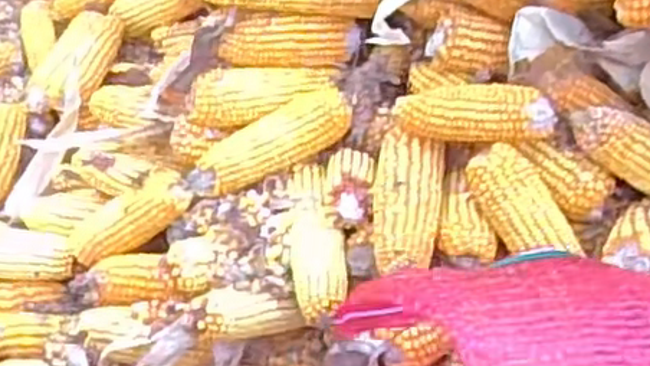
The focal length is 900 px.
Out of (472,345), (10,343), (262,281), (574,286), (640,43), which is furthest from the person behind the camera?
(10,343)

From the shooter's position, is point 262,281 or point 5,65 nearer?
point 262,281

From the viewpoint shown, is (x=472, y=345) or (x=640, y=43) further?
(x=640, y=43)

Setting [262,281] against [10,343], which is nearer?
[262,281]

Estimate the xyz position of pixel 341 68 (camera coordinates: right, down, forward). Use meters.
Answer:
(0.014, -0.100, 0.789)

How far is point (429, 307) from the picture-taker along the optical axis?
494 mm

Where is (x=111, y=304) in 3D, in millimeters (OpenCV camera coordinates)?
(-188, 106, 785)

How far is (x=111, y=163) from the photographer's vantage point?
0.828 meters

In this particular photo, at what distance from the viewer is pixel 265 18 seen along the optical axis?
2.496ft

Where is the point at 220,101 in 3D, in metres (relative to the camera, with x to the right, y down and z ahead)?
(-0.090, -0.070, 0.767)

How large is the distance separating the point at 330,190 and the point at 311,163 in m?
0.046

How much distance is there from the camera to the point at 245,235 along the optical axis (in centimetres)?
74.5

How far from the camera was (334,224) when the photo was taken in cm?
73.9

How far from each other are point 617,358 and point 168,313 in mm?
401

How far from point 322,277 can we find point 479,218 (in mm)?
130

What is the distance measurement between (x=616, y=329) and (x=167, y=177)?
42.5 centimetres

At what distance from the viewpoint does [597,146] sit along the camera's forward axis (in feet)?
2.205

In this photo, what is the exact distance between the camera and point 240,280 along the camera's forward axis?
0.725 m

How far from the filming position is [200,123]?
2.541ft

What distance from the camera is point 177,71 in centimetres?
80.1

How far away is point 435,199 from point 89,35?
521 millimetres

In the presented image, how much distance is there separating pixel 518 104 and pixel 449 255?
12.4 centimetres

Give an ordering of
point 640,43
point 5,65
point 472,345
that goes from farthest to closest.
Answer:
point 5,65
point 640,43
point 472,345
